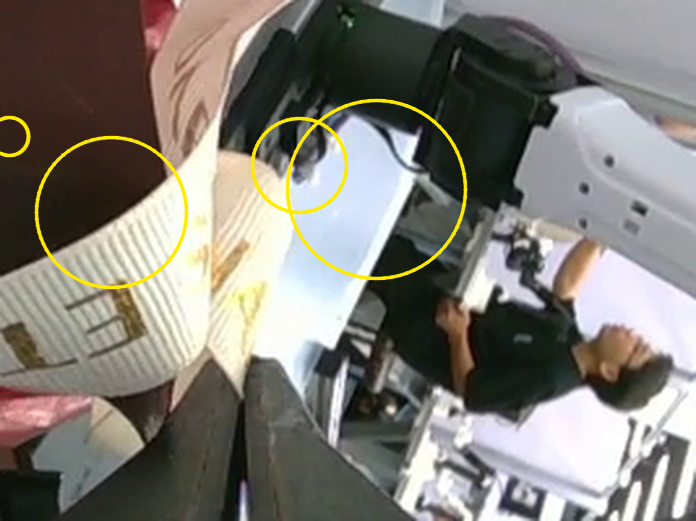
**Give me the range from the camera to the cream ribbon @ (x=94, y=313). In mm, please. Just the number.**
119

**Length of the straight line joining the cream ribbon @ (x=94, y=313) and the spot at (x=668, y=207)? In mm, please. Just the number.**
412

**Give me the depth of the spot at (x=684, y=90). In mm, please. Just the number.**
958

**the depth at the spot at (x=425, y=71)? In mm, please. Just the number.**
564

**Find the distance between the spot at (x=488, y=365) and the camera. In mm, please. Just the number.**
3413

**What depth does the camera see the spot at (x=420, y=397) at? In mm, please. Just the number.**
3813

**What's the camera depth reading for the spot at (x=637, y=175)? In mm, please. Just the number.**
503

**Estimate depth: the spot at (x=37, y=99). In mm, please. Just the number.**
113

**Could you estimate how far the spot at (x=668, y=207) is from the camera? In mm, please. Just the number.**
490

